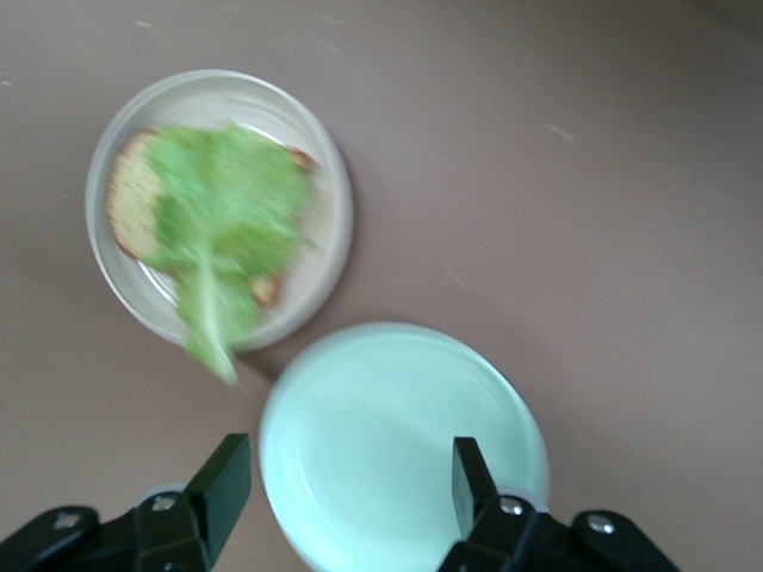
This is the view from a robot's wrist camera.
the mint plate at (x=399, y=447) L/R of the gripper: Right
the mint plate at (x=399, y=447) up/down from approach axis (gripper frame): 3.1 inches down
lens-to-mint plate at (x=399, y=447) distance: 13.4 inches
